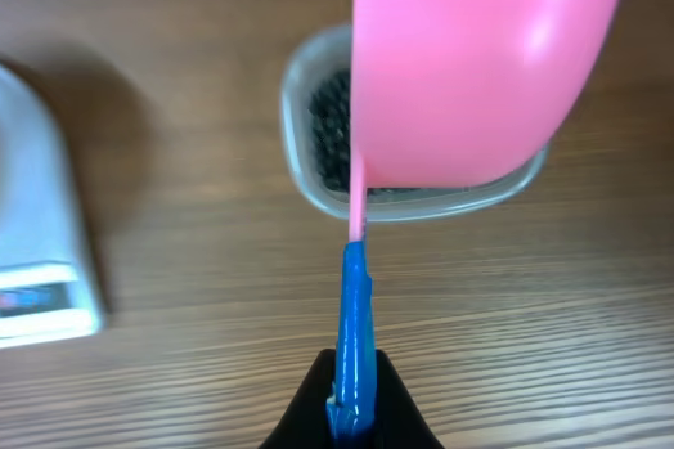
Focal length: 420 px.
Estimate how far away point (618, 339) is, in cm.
35.8
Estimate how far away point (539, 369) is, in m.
0.36
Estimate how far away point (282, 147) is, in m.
0.32
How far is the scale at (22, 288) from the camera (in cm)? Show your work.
Actual span ≈ 19.0 cm
Edges: (25, 85), (25, 344)
Apparent span = 344 - 85 = 259 px
Distance = focal length * actual span / apparent span = 420 * 19.0 / 259 = 30.8 cm
